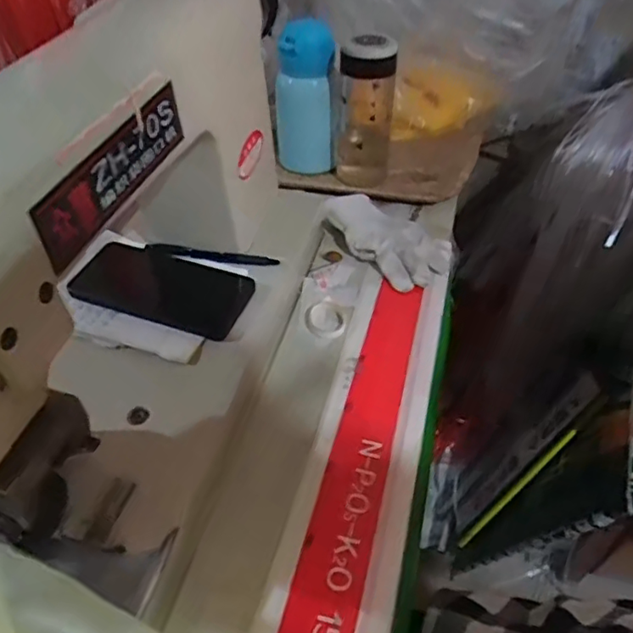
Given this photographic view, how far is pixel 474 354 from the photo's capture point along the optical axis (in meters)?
1.177

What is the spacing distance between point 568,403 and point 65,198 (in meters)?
0.921

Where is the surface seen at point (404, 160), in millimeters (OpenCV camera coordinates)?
(115, -204, 761)

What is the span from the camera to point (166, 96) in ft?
1.342

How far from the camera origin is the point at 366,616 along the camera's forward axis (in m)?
0.400

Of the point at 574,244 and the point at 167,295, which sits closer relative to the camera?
the point at 167,295

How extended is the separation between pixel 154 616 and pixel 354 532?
158 millimetres

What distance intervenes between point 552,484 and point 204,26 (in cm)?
81.2

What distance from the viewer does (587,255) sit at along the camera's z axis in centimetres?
89.0

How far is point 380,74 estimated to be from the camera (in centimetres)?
65.8

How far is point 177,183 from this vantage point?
558 millimetres

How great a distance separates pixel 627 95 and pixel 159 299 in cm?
72.4

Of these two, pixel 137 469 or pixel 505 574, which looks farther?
pixel 505 574

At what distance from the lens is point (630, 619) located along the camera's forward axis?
42.4 cm

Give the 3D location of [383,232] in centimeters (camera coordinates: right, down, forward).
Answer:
(7.7, -9.7, 67.5)

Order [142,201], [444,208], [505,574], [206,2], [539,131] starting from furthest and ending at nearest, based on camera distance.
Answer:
[505,574] → [539,131] → [444,208] → [142,201] → [206,2]

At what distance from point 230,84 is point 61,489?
1.333 feet

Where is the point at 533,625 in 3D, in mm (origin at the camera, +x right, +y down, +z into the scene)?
(189, 269, 505)

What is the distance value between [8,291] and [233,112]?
379 millimetres

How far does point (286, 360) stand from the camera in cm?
54.0

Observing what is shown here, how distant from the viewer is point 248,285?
1.829 ft

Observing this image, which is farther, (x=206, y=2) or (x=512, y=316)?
(x=512, y=316)

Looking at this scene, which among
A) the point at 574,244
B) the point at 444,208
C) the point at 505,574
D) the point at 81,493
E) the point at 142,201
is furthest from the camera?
the point at 505,574
